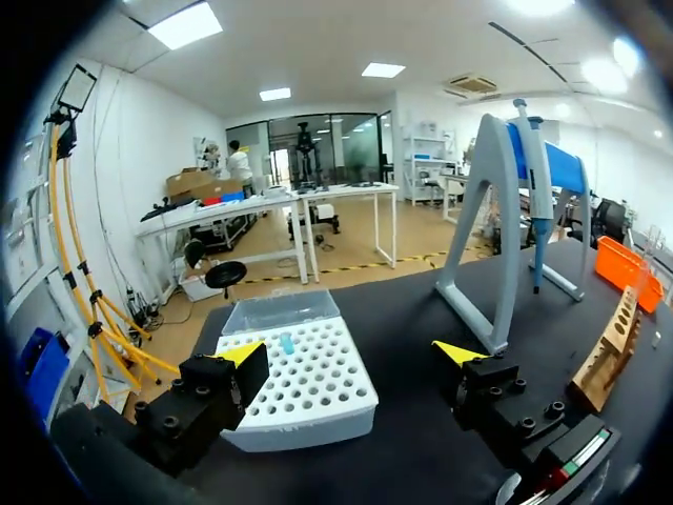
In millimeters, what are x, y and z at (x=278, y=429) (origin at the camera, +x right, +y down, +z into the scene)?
(-47, 112, 115)

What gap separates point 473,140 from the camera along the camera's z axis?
7.038ft

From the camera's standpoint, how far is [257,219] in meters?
4.160

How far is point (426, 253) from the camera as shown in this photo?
2300 mm

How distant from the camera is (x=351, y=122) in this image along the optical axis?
16.090ft

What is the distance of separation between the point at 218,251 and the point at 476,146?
322.0 centimetres

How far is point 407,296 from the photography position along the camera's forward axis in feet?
1.149

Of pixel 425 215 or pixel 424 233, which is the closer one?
pixel 424 233

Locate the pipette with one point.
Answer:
(536,190)

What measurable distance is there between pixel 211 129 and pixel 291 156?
2.177 meters

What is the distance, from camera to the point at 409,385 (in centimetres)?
20.4

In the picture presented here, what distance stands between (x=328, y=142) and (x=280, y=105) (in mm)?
1596

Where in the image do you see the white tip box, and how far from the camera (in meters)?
(300, 368), 0.160 meters

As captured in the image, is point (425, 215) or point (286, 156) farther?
point (286, 156)

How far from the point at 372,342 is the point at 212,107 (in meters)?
5.157

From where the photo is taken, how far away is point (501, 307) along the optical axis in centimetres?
20.6

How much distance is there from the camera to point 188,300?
1.688 metres

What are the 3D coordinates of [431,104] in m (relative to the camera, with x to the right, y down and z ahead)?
(1.846, -3.513, 3.755)
